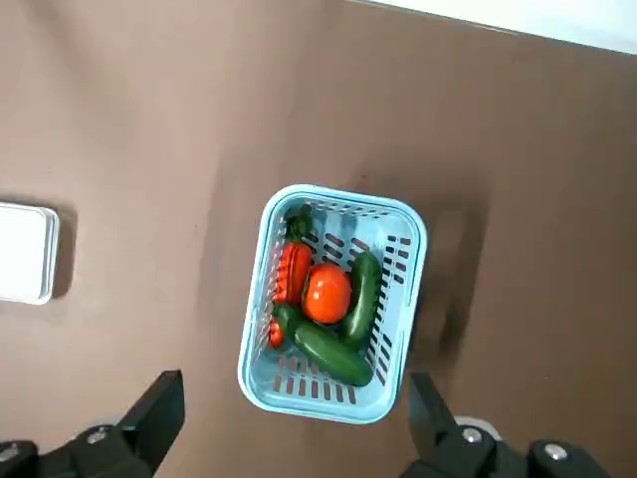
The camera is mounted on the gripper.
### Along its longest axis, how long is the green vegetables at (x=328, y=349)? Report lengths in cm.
16.6 centimeters

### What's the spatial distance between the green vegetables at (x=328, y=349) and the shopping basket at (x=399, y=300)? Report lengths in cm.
12.2 centimeters

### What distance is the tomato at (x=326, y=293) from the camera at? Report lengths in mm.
534 millimeters

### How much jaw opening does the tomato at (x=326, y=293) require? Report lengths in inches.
2.6 inches

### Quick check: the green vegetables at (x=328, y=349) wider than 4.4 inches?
No

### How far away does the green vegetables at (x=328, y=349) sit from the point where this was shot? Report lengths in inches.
20.9 inches

